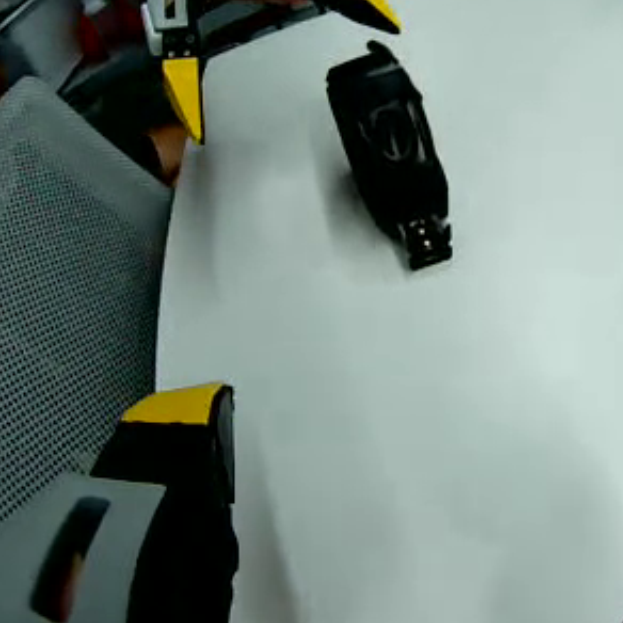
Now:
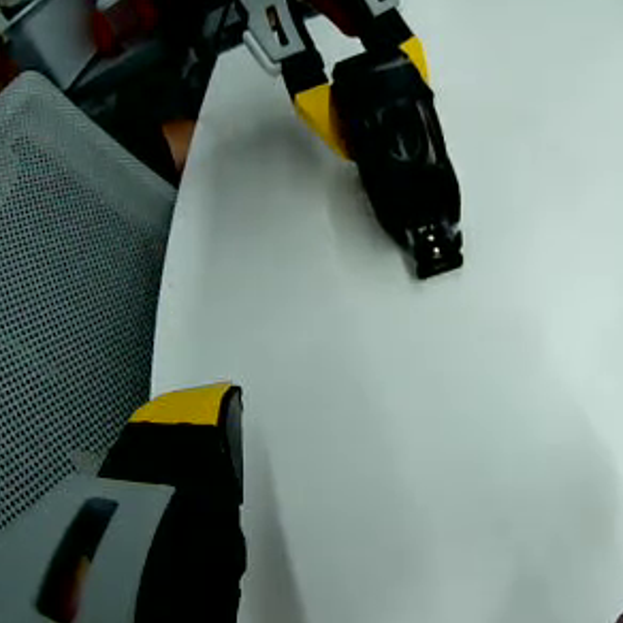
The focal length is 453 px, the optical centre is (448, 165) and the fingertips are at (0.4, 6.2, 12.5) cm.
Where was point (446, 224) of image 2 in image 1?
[436, 219]
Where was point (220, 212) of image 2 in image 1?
[218, 212]
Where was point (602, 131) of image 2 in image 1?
[583, 130]
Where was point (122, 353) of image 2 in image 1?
[125, 350]
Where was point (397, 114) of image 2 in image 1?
[390, 115]
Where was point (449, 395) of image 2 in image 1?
[441, 385]
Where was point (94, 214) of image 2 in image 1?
[94, 215]
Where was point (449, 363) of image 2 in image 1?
[440, 354]
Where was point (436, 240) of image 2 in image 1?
[426, 233]
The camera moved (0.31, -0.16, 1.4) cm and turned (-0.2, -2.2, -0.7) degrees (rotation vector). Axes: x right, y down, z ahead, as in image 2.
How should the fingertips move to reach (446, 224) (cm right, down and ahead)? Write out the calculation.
In image 1: (436, 219)
Lens distortion: small
Corrected for the turn = (436, 219) rotated by (0.2, 2.2, 0.7) degrees = (453, 217)
Shift in x = 453 − 446 = 7 px, too small to triangulate
Depth by eye ≈ 22.0 cm
Right of the camera = (x − centre x) × depth / focal length = (446 − 448) × 22.0 / 453 = -0.1 cm
Down from the camera = (y − centre y) × depth / focal length = (224 − 165) × 22.0 / 453 = 2.9 cm
From the fingertips = (right, down, depth) − fingertips = (-0.1, 2.9, 22.0) − (0.4, 6.2, 12.5) = (-0.5, -3.3, 9.5) cm
Between the fingers? no
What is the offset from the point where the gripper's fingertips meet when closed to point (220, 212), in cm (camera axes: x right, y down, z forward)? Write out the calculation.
In image 1: (218, 212)
Lens distortion: too large to triangulate
Depth by eye ≈ 27.7 cm
Right of the camera ≈ -15.4 cm
Down from the camera ≈ 3.1 cm
From the fingertips = (right, down, depth) − fingertips = (-15.4, 3.1, 27.7) − (0.4, 6.2, 12.5) = (-15.8, -3.1, 15.2) cm
Between the fingers? no
